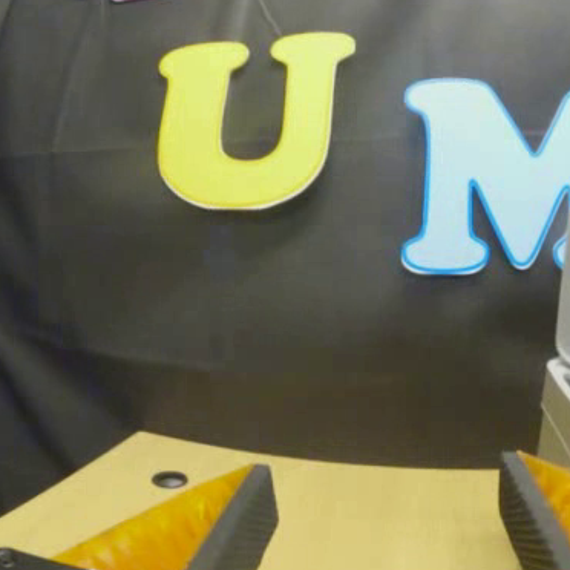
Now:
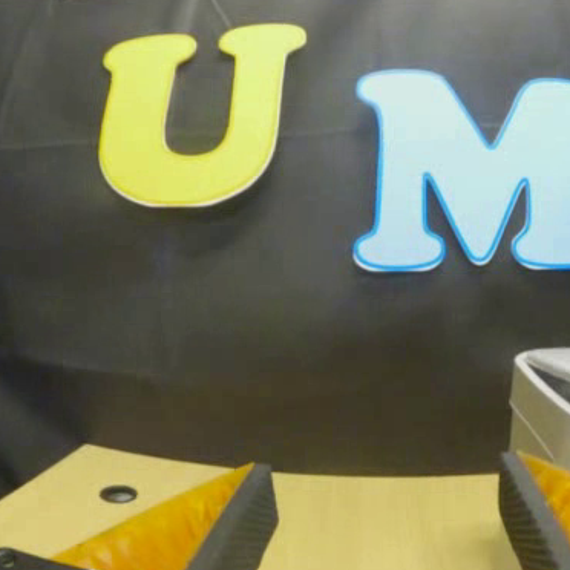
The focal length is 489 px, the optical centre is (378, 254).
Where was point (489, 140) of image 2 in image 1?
[533, 147]
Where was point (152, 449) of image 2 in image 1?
[204, 438]
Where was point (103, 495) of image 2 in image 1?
[154, 481]
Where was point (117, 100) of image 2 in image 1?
[173, 106]
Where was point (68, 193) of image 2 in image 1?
[126, 195]
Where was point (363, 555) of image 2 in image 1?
[398, 543]
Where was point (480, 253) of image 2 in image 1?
[522, 258]
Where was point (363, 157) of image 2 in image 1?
[412, 163]
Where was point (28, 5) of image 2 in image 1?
[80, 10]
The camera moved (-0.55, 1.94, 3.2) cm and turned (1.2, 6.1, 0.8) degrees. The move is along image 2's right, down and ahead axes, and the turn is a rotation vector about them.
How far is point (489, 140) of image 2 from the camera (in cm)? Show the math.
Match in image 1: (533, 147)
Lens distortion: too large to triangulate
Depth by eye ≈ 73.0 cm
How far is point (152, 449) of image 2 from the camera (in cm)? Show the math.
Match in image 1: (204, 438)
Lens distortion: too large to triangulate
Depth by eye ≈ 70.7 cm
